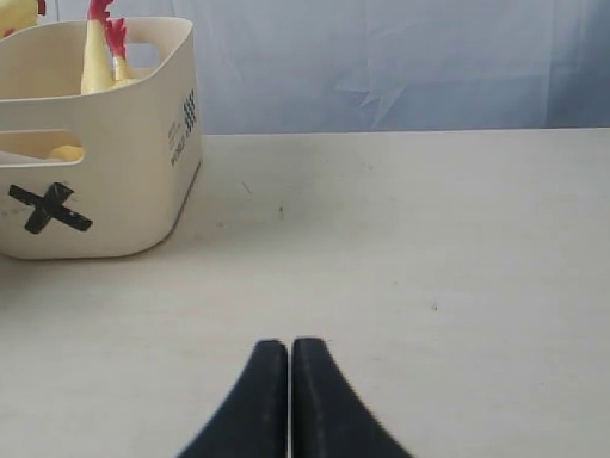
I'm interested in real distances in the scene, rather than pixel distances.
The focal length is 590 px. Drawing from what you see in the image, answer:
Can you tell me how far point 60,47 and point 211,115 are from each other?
0.848 ft

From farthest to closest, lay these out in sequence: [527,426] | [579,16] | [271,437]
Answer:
[579,16], [527,426], [271,437]

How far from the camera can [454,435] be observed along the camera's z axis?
0.327m

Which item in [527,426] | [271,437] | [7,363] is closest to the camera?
[271,437]

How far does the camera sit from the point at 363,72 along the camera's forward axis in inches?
30.35

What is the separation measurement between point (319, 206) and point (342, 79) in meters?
0.301

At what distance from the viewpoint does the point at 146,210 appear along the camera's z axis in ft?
1.540

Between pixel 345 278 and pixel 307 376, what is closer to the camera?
pixel 307 376

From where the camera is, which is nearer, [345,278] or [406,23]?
[345,278]

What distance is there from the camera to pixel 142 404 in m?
0.351

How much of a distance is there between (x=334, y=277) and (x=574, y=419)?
18.5 centimetres

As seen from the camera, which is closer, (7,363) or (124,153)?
(7,363)

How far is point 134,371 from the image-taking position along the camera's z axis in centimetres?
37.5

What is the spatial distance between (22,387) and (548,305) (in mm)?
350

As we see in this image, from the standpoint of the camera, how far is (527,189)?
54.5 centimetres

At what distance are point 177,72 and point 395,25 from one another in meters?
0.348

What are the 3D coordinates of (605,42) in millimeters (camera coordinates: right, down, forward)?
(363, -226, 725)

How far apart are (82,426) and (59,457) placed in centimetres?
2.1

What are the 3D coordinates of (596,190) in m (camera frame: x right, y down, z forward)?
(0.260, -0.035, 0.536)

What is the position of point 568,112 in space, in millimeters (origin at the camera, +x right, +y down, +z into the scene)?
(342, -151, 777)

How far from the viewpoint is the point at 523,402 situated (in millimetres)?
344

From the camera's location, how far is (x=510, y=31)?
729mm

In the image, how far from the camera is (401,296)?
1.401 feet
